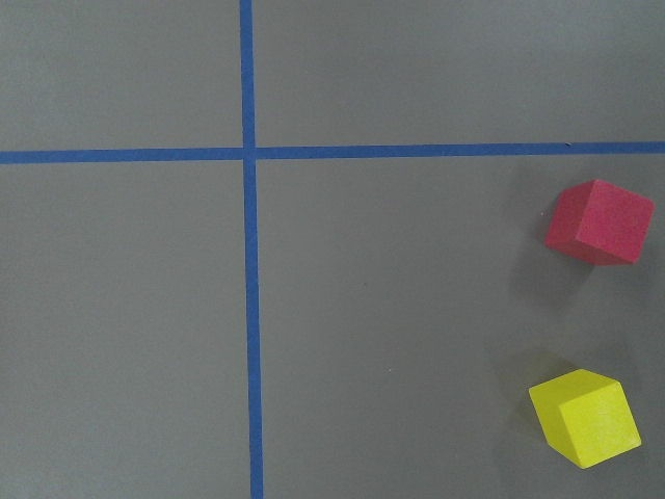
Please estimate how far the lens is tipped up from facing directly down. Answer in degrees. 4°.
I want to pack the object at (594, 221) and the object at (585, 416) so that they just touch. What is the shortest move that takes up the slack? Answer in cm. 8.3cm.
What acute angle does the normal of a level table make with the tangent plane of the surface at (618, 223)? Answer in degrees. 88°.
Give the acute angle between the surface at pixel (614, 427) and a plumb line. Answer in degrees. 88°.
